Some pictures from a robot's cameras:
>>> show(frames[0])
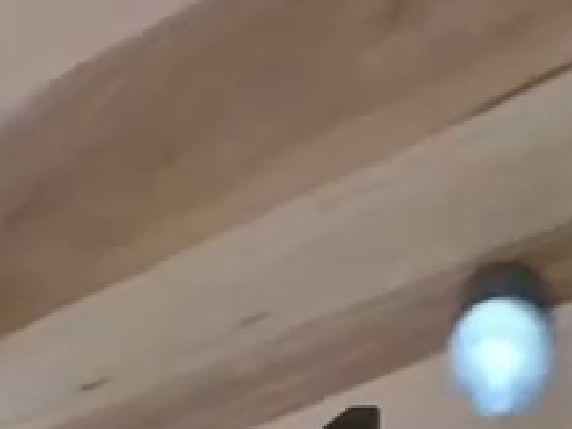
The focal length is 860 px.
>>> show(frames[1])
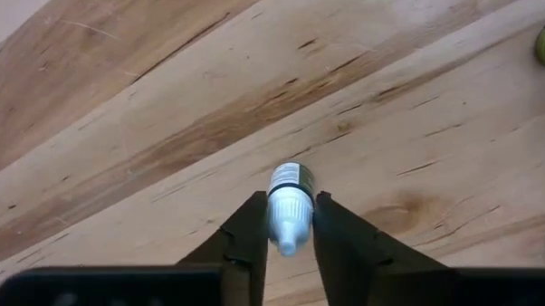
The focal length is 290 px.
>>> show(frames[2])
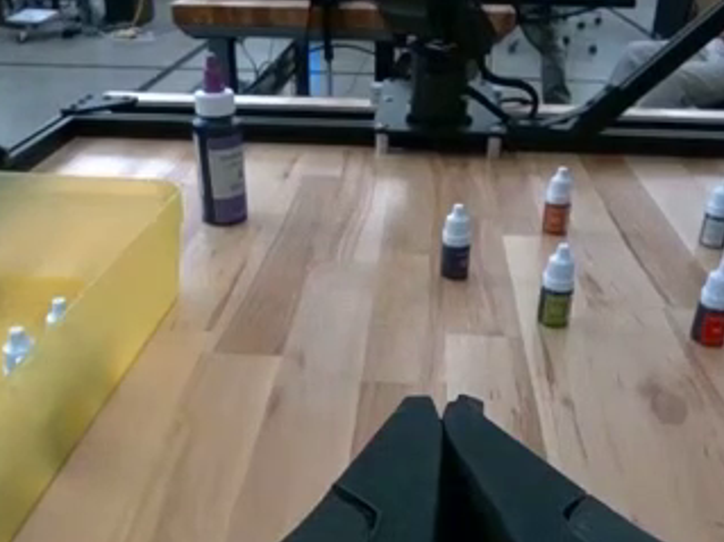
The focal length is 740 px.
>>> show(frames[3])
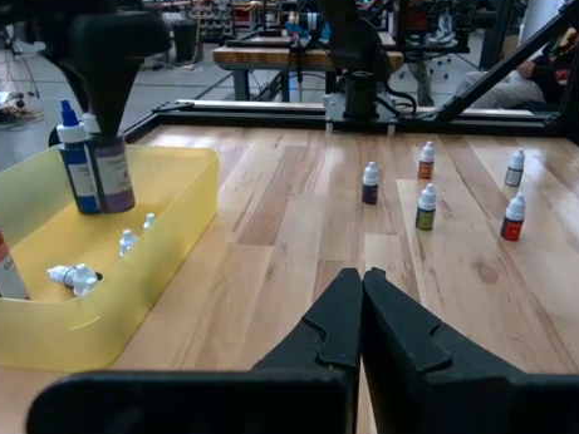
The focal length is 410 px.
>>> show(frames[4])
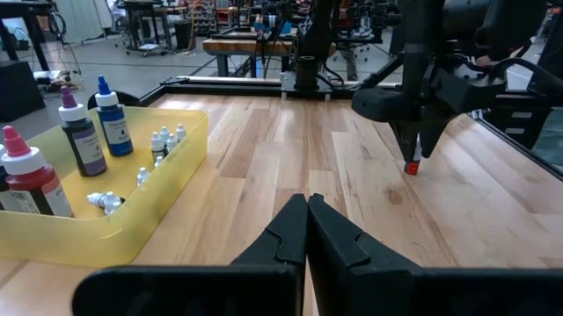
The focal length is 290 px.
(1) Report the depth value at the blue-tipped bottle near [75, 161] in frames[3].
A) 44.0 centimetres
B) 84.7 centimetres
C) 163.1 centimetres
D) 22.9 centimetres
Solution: A)
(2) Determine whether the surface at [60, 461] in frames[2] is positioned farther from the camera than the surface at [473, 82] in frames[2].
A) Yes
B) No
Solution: B)
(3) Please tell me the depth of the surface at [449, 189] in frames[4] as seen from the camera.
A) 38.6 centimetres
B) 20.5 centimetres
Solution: A)
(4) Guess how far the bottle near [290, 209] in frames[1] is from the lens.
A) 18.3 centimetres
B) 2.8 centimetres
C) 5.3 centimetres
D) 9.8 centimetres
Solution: D)
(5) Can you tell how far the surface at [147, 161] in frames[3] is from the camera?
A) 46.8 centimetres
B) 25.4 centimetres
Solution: A)
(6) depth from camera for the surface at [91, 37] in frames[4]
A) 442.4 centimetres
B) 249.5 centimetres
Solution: A)
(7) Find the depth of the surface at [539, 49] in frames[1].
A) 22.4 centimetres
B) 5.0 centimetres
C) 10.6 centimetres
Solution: C)
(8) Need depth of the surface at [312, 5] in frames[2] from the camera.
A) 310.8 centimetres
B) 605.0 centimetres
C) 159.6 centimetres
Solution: C)
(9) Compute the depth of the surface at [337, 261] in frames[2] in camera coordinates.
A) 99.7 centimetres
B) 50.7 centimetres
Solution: B)
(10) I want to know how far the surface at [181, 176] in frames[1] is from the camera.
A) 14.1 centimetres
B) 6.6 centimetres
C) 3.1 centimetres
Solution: A)
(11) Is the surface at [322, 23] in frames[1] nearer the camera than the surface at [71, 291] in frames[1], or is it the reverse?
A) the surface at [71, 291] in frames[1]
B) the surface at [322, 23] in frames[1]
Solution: A)
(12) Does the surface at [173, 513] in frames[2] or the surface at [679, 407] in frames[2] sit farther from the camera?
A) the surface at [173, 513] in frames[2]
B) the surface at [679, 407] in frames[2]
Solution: B)
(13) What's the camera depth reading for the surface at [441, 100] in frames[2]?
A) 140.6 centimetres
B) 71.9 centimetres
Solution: B)
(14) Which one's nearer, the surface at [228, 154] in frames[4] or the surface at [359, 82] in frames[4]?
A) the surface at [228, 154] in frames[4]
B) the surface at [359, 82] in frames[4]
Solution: A)
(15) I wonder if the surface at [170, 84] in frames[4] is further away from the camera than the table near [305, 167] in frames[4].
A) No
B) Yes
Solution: B)
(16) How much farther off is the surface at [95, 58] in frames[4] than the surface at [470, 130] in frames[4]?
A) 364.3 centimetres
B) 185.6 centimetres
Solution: A)
